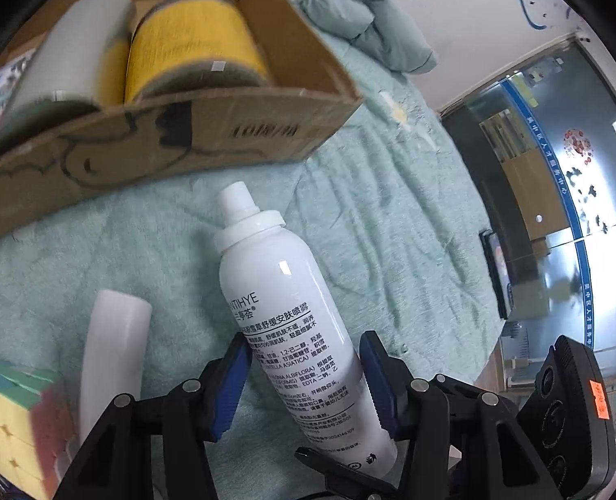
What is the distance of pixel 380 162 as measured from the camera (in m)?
0.229

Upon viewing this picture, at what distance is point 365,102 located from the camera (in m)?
0.271

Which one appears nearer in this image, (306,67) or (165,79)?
(165,79)

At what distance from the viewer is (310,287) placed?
0.099 m

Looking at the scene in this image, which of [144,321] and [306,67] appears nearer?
[144,321]

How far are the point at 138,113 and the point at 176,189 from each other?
6.4cm

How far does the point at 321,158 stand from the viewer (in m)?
0.196

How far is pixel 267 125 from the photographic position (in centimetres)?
12.2

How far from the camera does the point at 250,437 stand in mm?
108

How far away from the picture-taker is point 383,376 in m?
0.078

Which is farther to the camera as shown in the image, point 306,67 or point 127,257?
point 306,67

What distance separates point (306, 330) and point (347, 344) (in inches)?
0.95

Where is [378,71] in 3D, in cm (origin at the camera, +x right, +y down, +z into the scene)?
(12.6, -32.3, 35.3)

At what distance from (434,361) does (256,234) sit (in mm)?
193

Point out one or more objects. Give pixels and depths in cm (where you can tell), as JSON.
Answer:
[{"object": "yellow can", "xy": [192, 58]}, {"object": "white tube", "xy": [110, 355]}, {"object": "bunched teal duvet", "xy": [378, 42]}, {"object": "cardboard box", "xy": [192, 131], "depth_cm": 10.0}, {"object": "dark glass wall", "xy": [550, 192]}, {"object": "pastel puzzle cube", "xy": [16, 428]}]

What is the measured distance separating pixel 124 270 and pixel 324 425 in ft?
0.413

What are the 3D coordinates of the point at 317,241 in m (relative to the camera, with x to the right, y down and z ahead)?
(0.007, -0.006, 0.168)

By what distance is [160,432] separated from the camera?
5.5 centimetres
